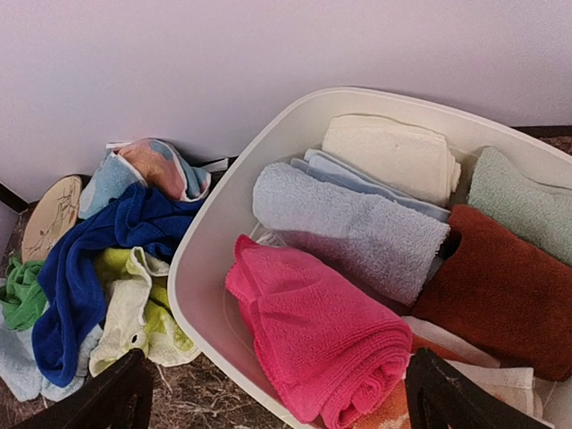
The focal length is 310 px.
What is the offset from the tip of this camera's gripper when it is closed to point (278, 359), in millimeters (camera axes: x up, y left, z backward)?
(-28, 0, -64)

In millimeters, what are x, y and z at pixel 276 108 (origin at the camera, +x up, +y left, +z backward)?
(125, 1, -345)

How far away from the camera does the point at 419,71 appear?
27.8 cm

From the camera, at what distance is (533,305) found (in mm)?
150

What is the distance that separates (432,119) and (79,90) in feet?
1.382

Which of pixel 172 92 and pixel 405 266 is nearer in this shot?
pixel 405 266

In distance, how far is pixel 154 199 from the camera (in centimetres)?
34.3

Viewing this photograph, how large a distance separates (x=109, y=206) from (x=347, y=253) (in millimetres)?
272

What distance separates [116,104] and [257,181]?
0.773 feet

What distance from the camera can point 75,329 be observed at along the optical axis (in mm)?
281

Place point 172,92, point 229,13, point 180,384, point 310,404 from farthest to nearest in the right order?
1. point 172,92
2. point 180,384
3. point 229,13
4. point 310,404

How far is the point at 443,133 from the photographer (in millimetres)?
250

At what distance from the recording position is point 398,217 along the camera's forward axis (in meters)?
0.213

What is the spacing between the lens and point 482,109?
0.989ft

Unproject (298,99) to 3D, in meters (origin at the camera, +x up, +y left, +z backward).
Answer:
(0.119, -0.022, -0.301)

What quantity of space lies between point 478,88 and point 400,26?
12.6cm

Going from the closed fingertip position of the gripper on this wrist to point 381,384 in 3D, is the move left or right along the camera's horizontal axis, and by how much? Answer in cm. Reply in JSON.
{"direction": "right", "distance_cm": 5.4}

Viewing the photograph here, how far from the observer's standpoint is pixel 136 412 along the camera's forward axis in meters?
0.080

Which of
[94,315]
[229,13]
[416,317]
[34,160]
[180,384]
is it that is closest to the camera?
[416,317]

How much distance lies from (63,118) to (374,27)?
1.425ft

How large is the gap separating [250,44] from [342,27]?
0.092 m

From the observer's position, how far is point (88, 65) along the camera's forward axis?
0.960 ft

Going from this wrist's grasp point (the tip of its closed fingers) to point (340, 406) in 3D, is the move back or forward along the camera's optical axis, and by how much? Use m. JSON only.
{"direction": "forward", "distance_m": 0.044}

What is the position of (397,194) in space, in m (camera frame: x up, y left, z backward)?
(0.018, -0.104, -0.252)

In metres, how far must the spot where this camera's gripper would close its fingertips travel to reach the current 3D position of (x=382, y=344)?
0.073

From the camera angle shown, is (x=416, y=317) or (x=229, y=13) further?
(x=229, y=13)
